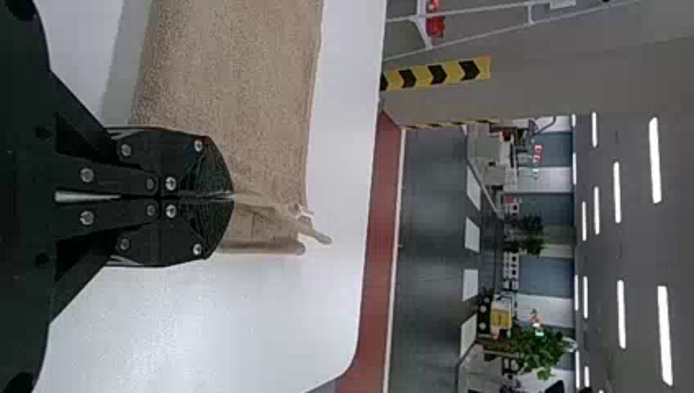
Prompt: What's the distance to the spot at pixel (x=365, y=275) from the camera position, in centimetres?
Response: about 249.9 centimetres

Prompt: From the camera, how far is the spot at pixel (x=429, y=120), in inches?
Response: about 108.9 inches

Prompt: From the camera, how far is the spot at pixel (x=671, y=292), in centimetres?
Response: about 456.0 centimetres

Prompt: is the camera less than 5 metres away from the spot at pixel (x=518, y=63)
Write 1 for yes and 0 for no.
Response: 1

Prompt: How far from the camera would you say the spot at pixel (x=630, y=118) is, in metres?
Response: about 6.551 metres

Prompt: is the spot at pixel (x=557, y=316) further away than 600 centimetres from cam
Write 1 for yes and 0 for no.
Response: 1

